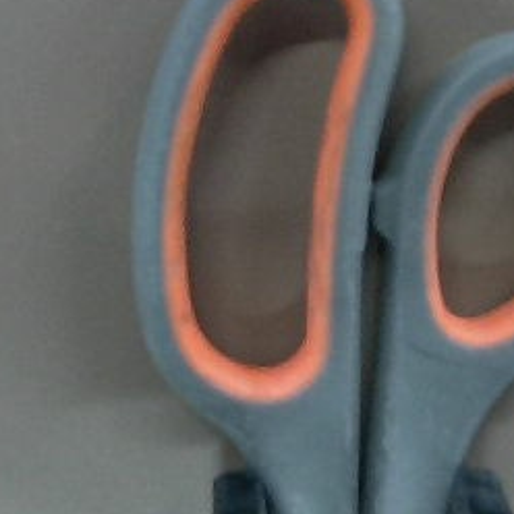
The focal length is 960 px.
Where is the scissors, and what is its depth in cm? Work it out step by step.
Location: (355, 500)
Opposite edges: (135, 180), (502, 389)
Span in the image = √((502 − 135)² + (389 − 180)²) = 422 px
Real span ≈ 6.4 cm
Depth = focal length × real span / span in the image = 960 × 6.4 / 422 = 14.6 cm
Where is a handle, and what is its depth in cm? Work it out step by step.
Location: (287, 413)
Opposite edges: (134, 256), (359, 277)
Span in the image = √((359 − 134)² + (277 − 256)²) = 226 px
Real span ≈ 3.4 cm
Depth = focal length × real span / span in the image = 960 × 3.4 / 226 = 14.4 cm
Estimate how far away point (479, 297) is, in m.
0.153
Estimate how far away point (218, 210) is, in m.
0.150
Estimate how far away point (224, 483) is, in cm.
15.4
